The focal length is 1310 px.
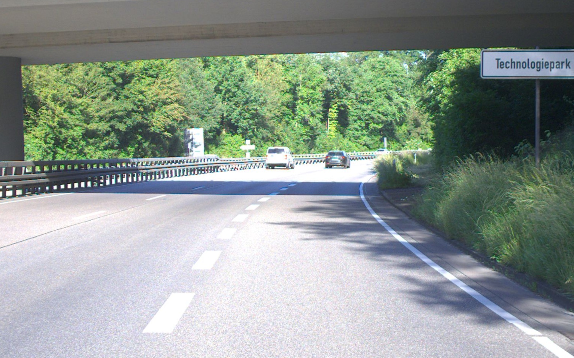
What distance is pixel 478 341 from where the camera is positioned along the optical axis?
426 inches

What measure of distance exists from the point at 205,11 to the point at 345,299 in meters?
23.5

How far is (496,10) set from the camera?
121 ft

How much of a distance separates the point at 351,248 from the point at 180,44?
83.3 feet

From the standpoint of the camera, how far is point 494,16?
42.3 m

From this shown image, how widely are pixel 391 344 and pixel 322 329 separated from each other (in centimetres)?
97

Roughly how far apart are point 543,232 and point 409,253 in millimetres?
4094

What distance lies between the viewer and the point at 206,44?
148ft

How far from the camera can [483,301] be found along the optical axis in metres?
13.8

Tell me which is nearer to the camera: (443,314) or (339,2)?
(443,314)

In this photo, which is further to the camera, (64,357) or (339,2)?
(339,2)

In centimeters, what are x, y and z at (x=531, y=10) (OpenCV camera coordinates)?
(690, -473, 3691)

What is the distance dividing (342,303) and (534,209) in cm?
431

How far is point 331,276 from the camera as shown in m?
16.2

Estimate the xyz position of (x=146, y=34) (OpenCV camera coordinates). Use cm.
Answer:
(-475, -483, 4395)

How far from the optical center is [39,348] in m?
10.3

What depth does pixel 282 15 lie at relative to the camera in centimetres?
3703

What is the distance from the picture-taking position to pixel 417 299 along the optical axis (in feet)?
45.2

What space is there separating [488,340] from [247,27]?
33.1m

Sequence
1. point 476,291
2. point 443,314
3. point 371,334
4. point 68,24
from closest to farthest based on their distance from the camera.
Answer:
point 371,334 < point 443,314 < point 476,291 < point 68,24

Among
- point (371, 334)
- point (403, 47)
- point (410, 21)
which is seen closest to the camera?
point (371, 334)

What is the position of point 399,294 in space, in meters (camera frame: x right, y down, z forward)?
(1.23, 1.26, 14.33)

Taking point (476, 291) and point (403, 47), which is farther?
point (403, 47)
